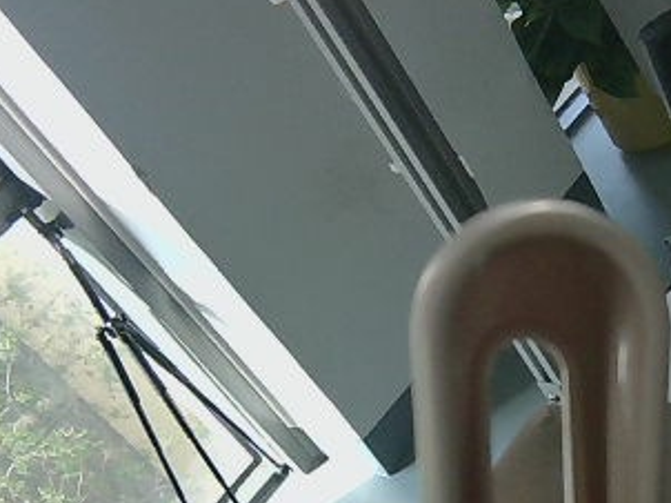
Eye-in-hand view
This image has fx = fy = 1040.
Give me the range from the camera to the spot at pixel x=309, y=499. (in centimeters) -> 227 cm
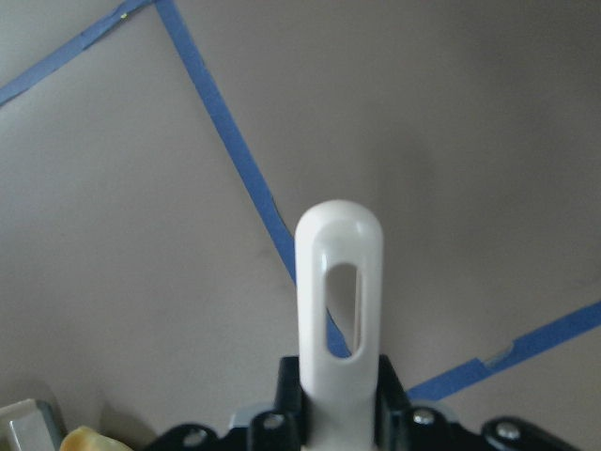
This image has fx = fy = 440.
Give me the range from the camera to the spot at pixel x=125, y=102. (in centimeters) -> 23 cm
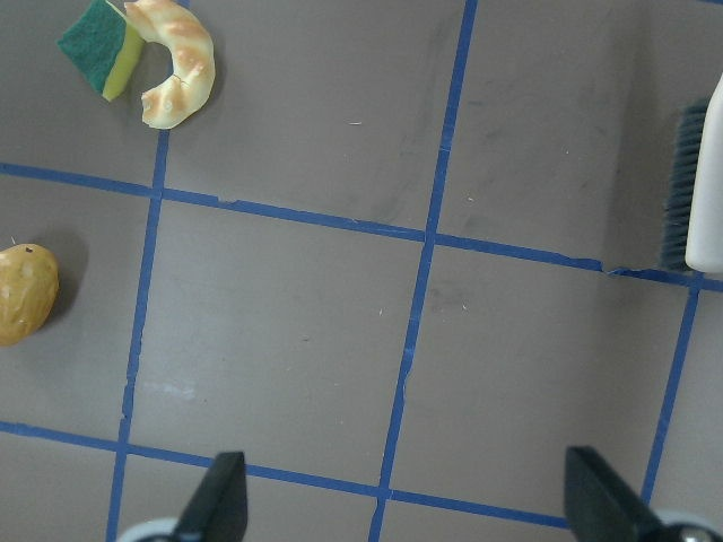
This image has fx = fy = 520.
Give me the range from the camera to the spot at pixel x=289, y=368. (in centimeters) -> 48 cm
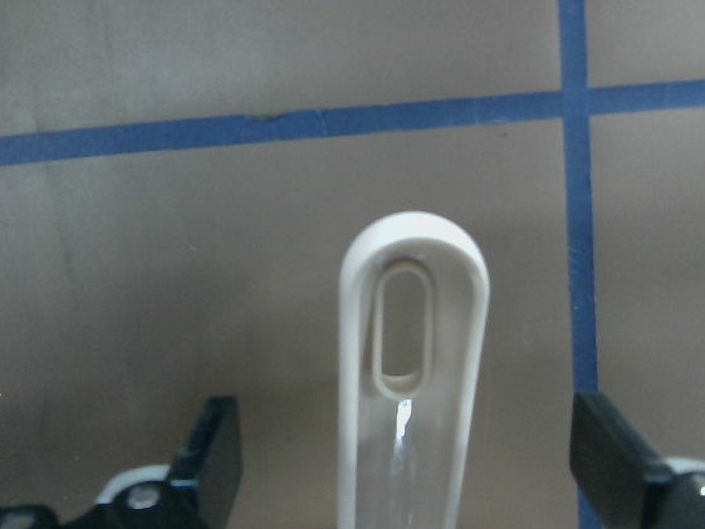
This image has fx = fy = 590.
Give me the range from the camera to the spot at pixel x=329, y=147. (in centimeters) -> 21 cm
